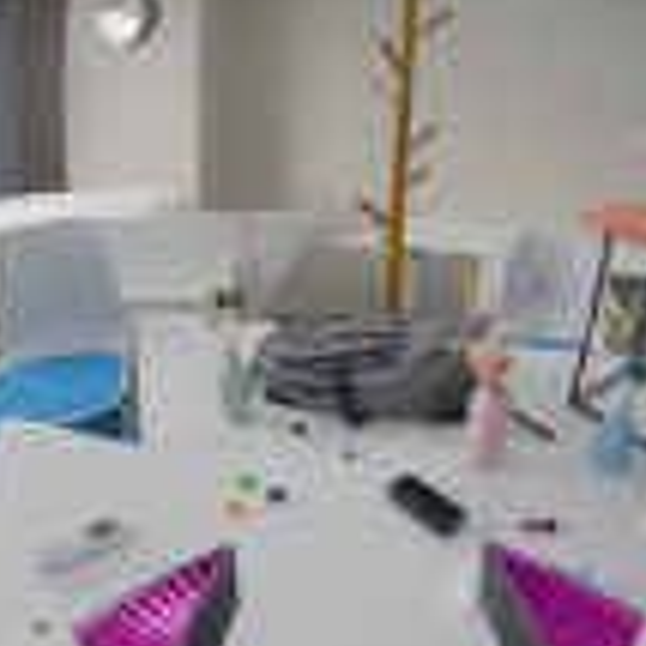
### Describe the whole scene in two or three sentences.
A gripper with ridged magenta fingers faces a white table holding a grey backpack, small vases, a remote-like device, a black block-shaped item, a pen-like item and a few small coloured pieces. Behind the table are chairs with blue seats, more white furniture and a wooden coat stand against a pale wall.

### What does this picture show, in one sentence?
It shows a gripper's view of a white table with a grey bag, vases and assorted small items in a room with chairs and a coat stand.

### Which is the more faraway one, the wooden coat stand at (x=407, y=105) or the small black block at (x=425, y=504)?
Probably the wooden coat stand.

### Is the pink bottle at (x=492, y=413) at less than 2 m from the camera? Reply YES or NO.
YES

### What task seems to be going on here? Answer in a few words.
Picking up tabletop objects

### ok so the blue chair at (x=51, y=389) and pixel (x=9, y=479), which one is further away from the camera in this shot
It's the blue chair at (x=51, y=389).

